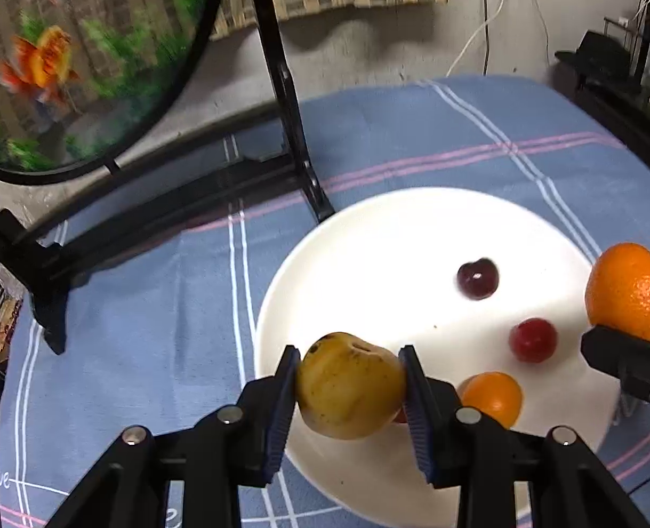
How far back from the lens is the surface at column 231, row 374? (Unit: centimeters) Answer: approx. 22.9 centimeters
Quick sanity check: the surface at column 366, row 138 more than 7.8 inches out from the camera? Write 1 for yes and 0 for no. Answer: 1
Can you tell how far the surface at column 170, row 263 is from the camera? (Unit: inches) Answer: approx. 12.2 inches
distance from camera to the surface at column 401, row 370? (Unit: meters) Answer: approx. 0.104 meters
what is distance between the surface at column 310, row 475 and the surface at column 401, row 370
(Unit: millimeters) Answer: approx. 98 millimeters
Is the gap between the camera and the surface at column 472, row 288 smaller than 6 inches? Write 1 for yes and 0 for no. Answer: 0
